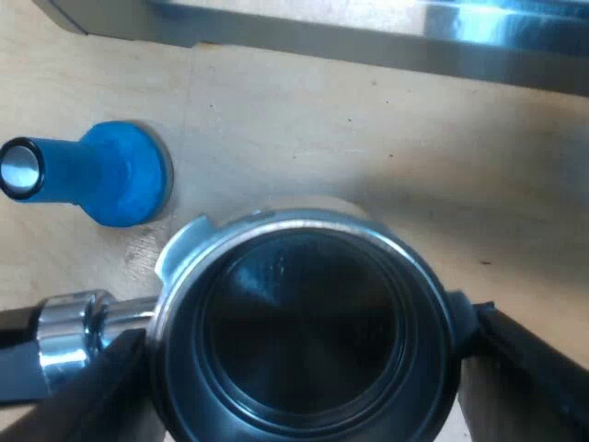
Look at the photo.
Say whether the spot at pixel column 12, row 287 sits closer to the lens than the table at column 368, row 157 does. No
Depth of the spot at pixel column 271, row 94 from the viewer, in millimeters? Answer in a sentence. The spot at pixel column 271, row 94 appears at a camera distance of 252 mm.
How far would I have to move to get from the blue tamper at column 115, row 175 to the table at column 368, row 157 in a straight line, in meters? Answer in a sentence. The distance of the blue tamper at column 115, row 175 from the table at column 368, row 157 is about 0.110 m.
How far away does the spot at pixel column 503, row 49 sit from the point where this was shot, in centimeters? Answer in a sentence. The range from the camera to the spot at pixel column 503, row 49 is 17.7 cm.
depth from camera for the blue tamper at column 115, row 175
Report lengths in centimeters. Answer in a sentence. In this image, the depth of the blue tamper at column 115, row 175 is roughly 24.7 cm.
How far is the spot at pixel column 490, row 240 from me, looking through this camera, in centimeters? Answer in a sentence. Along the camera's viewing axis, the spot at pixel column 490, row 240 is 22.7 cm out.
